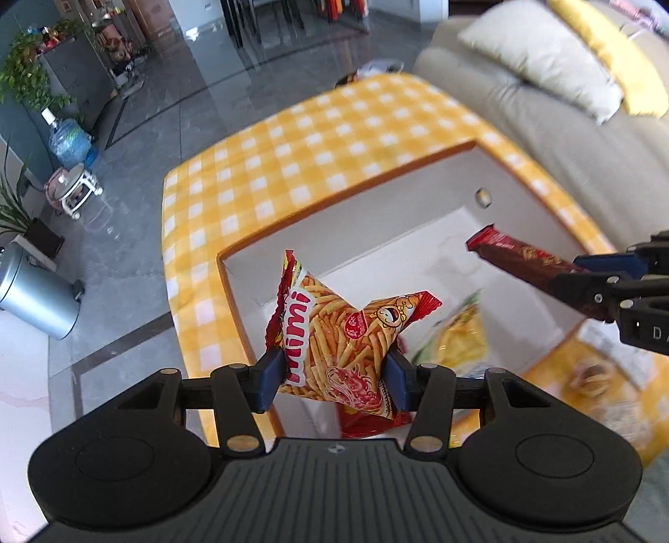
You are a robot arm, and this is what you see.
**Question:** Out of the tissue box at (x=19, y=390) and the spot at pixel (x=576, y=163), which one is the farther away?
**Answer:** not visible

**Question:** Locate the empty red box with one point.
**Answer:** no empty red box visible

